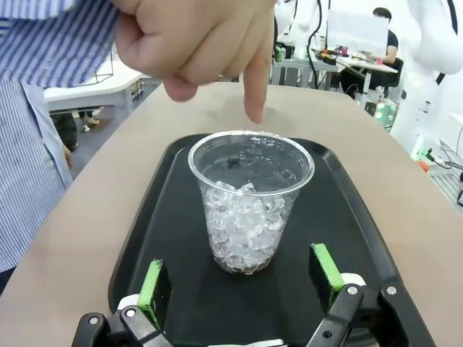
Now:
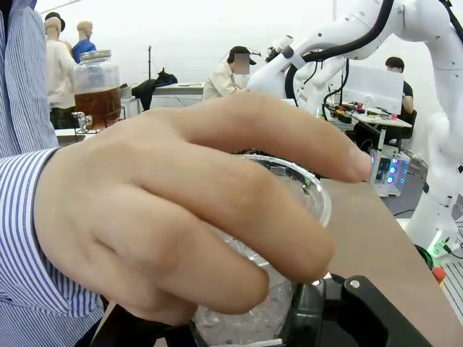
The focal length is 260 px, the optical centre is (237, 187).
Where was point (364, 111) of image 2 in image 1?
[349, 55]
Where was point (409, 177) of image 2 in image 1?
hidden
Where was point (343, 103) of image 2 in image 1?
[329, 48]
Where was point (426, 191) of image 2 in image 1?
[404, 98]
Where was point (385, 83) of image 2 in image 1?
[370, 28]
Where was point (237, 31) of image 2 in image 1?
out of view
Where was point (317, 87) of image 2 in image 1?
[302, 29]
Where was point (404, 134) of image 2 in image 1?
[390, 82]
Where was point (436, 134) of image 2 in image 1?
[410, 44]
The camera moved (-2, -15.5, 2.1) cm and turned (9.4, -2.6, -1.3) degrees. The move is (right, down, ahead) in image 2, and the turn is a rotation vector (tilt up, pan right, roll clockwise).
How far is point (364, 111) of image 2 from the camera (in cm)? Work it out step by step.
Match in image 1: (349, 55)
Lens distortion: too large to triangulate
Depth by eye ≈ 224.1 cm
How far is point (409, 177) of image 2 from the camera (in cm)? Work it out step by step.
Match in image 1: hidden, so can't triangulate
Depth by eye ≈ 315.2 cm
